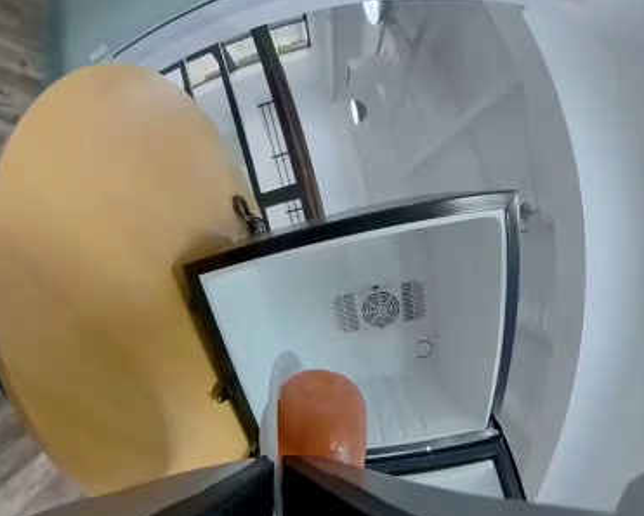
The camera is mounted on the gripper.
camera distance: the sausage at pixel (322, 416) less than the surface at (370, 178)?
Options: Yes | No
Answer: Yes
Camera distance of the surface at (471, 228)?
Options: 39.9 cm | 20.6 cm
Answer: 39.9 cm
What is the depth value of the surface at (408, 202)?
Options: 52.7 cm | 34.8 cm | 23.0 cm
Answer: 34.8 cm
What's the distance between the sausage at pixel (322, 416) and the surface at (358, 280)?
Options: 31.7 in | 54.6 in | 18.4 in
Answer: 18.4 in
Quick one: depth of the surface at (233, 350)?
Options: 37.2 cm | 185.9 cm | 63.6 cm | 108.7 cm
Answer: 37.2 cm
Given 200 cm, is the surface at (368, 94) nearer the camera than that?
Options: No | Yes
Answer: No
